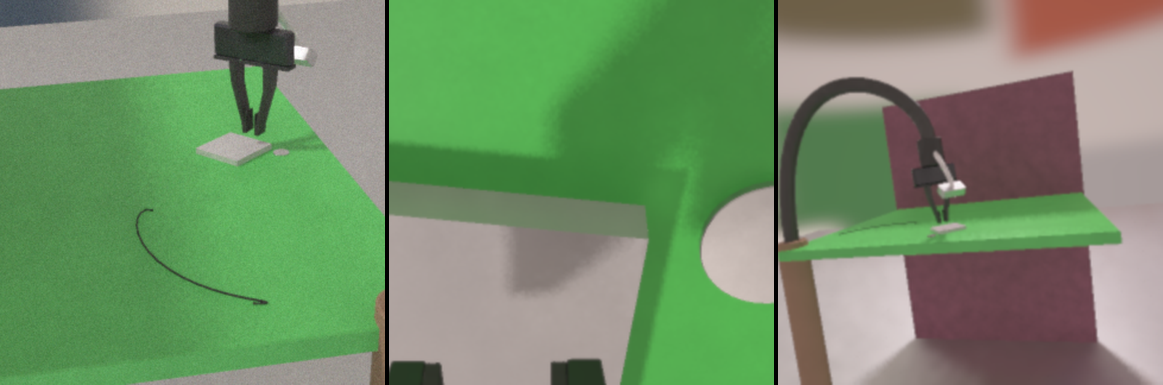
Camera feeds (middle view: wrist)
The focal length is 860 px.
Say the depth of the point at (537, 130).
=> 5.4 inches
I want to know how far the point at (717, 80) is from the camera.
=> 5.2 inches
distance from camera to the point at (453, 47)?
=> 5.1 inches
